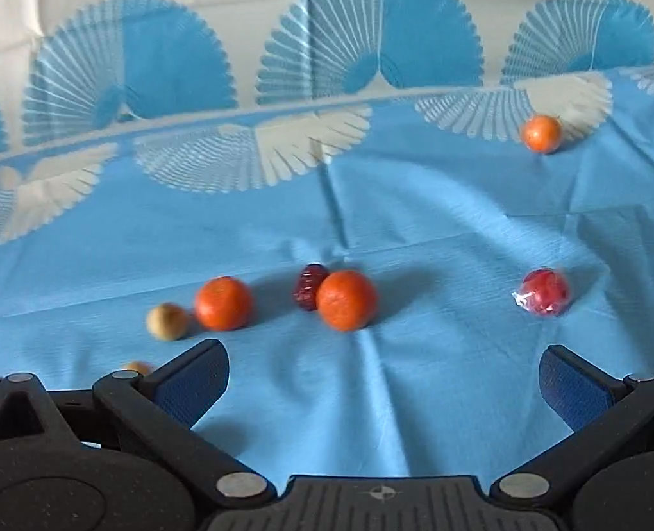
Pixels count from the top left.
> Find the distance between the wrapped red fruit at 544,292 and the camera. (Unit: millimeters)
266 millimeters
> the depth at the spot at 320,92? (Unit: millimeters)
520 millimeters
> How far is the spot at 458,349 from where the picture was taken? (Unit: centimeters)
26.9 centimeters
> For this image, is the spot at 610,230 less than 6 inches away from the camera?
No
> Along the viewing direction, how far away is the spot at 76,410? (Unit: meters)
0.086 meters
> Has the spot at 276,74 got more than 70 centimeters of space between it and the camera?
No
